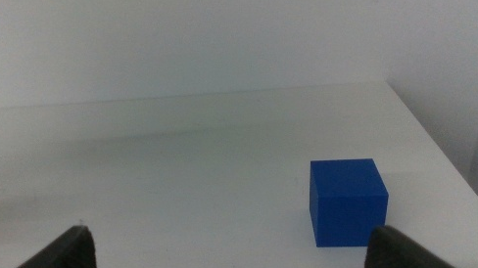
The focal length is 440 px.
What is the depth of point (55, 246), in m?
0.102
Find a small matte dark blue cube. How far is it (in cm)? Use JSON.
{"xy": [347, 187], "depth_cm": 33.2}
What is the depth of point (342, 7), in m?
0.579
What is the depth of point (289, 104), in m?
0.592
